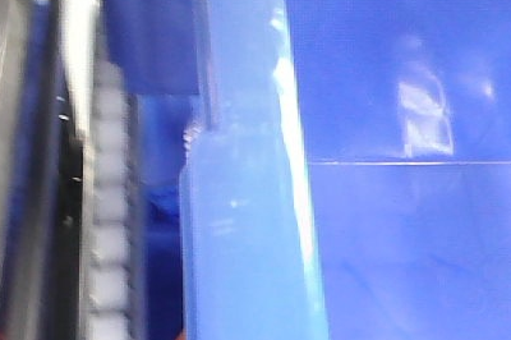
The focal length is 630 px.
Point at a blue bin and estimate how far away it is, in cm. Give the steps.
Pixel: (249, 274)
Edge pixels: (185, 293), (320, 283)
Apparent span = sqrt((320 - 185)^2 + (293 - 283)^2) = 135 px
Physical span ≈ 2.1 cm
Depth = focal length * physical span / apparent span = 630 * 2.1 / 135 = 9.8 cm
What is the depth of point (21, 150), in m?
0.458
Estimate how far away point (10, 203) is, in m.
0.429
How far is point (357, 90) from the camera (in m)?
0.287
